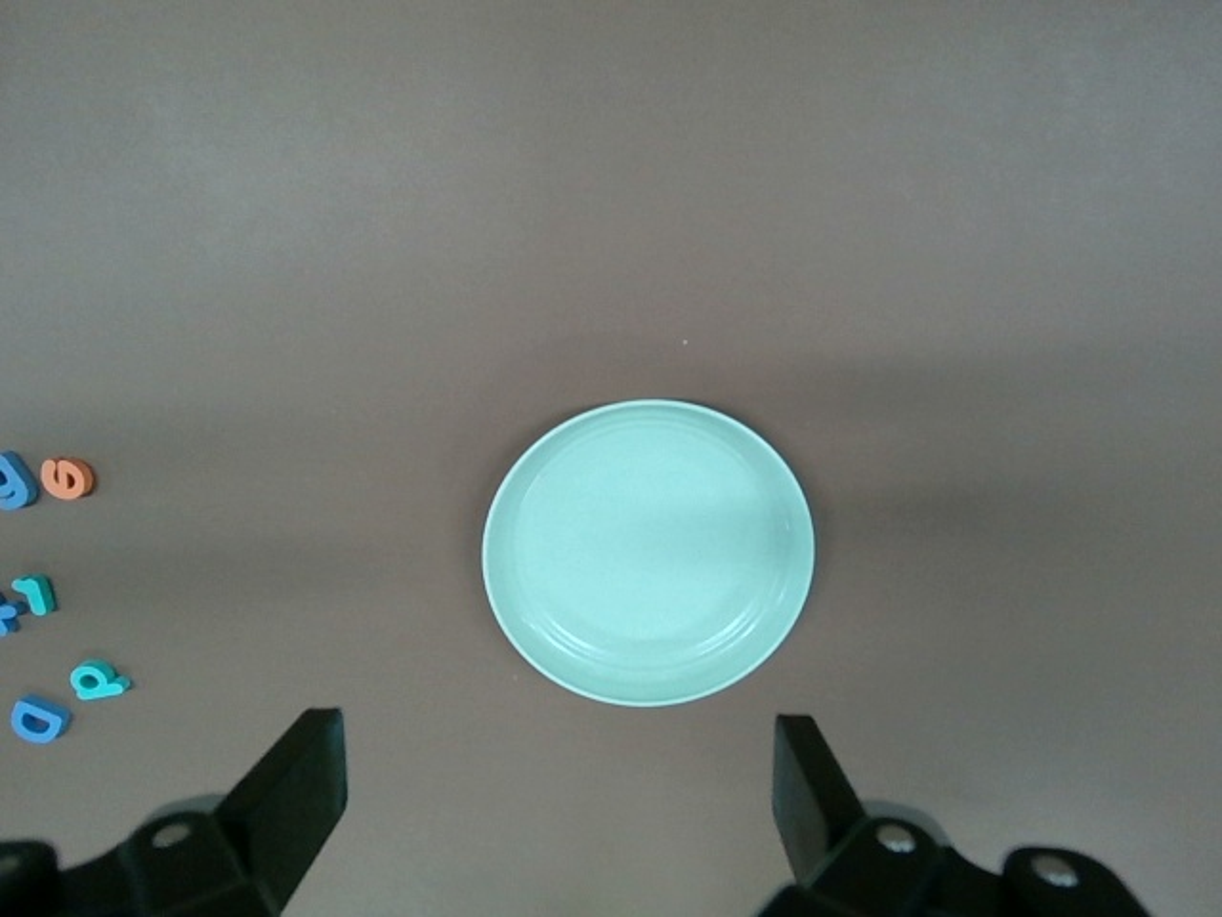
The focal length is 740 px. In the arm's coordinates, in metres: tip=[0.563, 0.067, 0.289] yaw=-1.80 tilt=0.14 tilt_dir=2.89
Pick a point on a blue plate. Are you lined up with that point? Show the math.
Blue plate: at (652, 533)
Going straight down, the gripper lands at: (594, 442)
Gap right in the picture ≈ 0.035 m
Gap up in the picture ≈ -0.061 m
Picture right, in the arm's axes = (cos(yaw), sin(yaw)) = (cos(-1.80), sin(-1.80)) = (-0.227, -0.974)
Picture up, in the arm's axes = (-sin(yaw), cos(yaw)) = (0.974, -0.227)
Move = gap right × picture right + gap up × picture up = 0.035 × (-0.227, -0.974) + (-0.061) × (0.974, -0.227) = (-0.067, -0.020) m
Target = tip + move = (0.563, 0.067) + (-0.067, -0.020) = (0.496, 0.047) m
Distance to move = √((-0.067)² + (-0.020)²) = 0.070 m
Lined up (within 0.02 m)? 0.070 ≥ 0.02, so no
